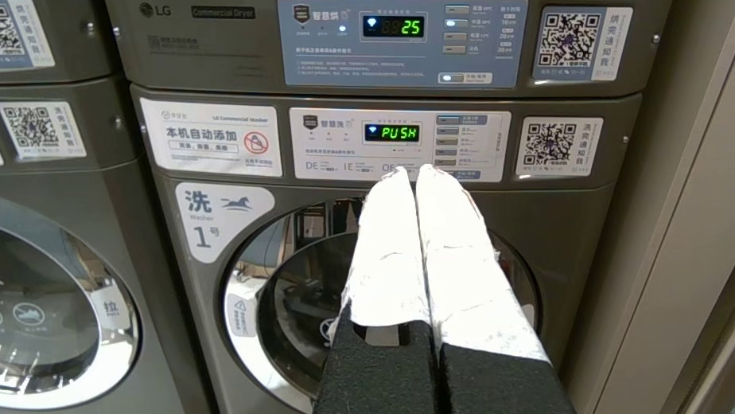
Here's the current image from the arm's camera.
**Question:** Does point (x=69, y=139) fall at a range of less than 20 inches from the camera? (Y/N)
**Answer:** N

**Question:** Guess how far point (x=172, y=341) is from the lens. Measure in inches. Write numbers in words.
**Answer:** forty inches

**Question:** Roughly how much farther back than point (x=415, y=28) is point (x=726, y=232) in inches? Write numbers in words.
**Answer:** five inches

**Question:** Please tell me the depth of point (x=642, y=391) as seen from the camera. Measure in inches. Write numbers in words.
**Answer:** thirty-six inches

